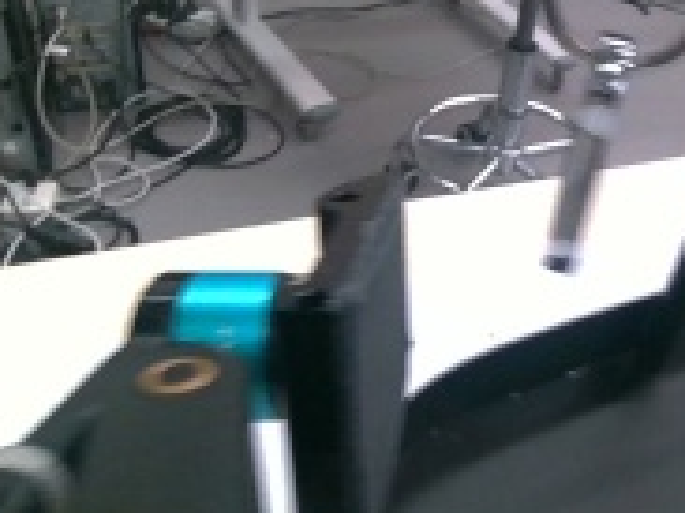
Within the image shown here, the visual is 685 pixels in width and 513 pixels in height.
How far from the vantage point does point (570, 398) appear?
284 millimetres

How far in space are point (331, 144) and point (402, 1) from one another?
2.158 feet

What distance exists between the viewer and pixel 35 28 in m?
1.400

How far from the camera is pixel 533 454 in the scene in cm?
26.8

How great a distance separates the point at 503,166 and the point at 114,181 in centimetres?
65.2

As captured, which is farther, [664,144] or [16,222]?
[664,144]

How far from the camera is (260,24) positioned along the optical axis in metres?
1.732

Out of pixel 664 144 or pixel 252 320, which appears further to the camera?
pixel 664 144

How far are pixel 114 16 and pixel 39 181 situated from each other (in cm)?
32.2

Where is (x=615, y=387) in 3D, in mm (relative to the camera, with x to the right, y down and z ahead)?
(101, 49, 289)

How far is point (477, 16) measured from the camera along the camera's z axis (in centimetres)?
193.5

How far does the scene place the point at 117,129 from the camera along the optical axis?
59.57 inches

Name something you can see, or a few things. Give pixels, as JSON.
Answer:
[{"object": "small key", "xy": [582, 181]}]

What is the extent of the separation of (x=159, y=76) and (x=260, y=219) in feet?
1.575

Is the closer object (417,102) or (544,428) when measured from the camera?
(544,428)

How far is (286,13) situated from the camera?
1.918 m

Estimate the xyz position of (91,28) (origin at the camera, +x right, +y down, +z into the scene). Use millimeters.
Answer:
(-415, -389, 1467)

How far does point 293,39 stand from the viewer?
1816 millimetres
